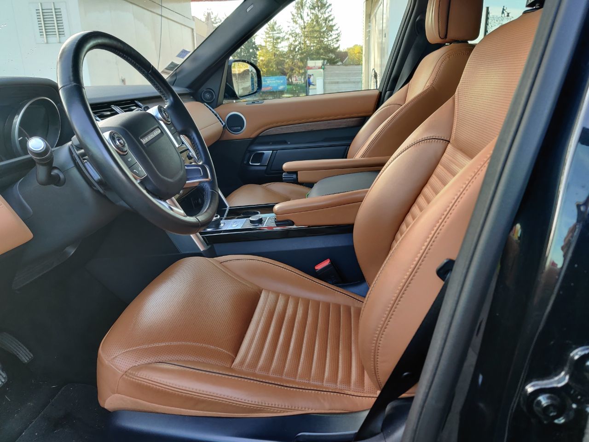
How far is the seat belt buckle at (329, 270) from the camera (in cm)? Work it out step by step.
Edges: (323, 260), (336, 284)
Actual span ≈ 6.8 cm
Span in pixels = √((336 - 323)² + (284 - 260)²) = 27 px
Focal length ≈ 460 px
Distance from the camera = focal length · actual span / span in pixels = 460 · 6.8 / 27 = 115.9 cm
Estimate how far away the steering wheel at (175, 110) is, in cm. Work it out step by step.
Edges: (72, 36), (201, 230)
Actual span ≈ 41.4 cm
Span in pixels = √((201 - 72)² + (230 - 36)²) = 233 px
Distance from the camera = focal length · actual span / span in pixels = 460 · 41.4 / 233 = 81.7 cm
